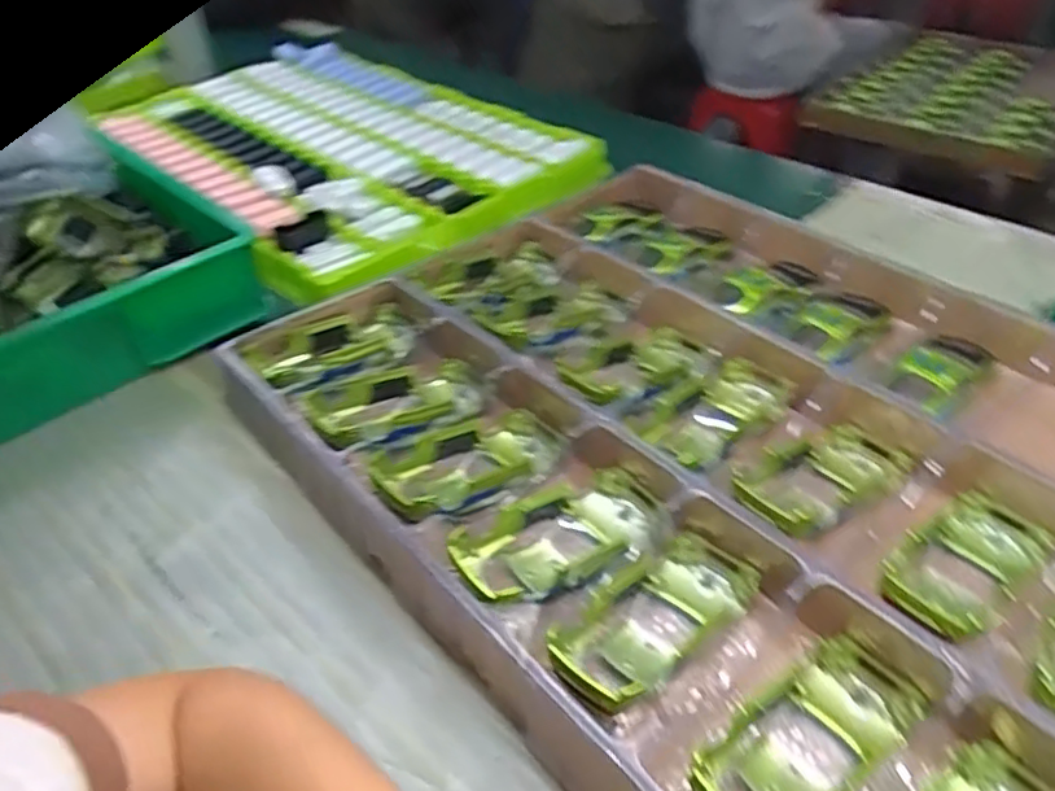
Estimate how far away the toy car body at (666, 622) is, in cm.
41.1
